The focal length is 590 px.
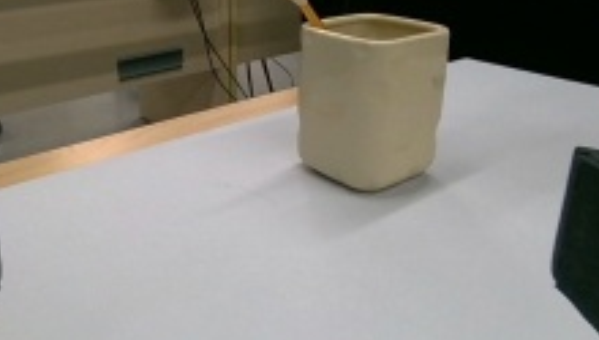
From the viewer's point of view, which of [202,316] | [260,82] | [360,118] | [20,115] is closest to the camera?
[202,316]

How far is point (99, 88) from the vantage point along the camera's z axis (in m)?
1.522

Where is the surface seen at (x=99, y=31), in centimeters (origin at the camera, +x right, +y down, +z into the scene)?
(-51.6, -35.9, 145.7)

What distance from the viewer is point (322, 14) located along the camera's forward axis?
1494 mm

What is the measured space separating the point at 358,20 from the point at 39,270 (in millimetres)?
284

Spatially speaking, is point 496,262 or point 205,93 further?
point 205,93

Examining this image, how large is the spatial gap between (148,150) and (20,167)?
0.115 meters

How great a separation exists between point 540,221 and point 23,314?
0.311 metres

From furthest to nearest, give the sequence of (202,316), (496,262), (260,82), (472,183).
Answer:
(260,82), (472,183), (496,262), (202,316)

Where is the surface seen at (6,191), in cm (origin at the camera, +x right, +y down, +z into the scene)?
(-21.1, 1.6, 40.3)

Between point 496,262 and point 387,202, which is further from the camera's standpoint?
point 387,202

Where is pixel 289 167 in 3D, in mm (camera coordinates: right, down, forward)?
(-9, -2, 459)

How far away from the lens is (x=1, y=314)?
0.927 feet

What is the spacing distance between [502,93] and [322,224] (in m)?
0.340

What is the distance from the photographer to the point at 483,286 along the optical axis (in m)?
0.329

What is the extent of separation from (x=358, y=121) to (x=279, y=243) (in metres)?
0.097

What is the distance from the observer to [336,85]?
15.56 inches

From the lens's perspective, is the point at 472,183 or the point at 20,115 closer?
the point at 472,183

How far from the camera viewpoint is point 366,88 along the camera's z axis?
382mm

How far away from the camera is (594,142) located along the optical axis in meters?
0.521

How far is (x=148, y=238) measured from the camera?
13.99 inches

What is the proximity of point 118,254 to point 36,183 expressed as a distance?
0.411 feet

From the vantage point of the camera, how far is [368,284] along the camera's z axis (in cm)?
32.6
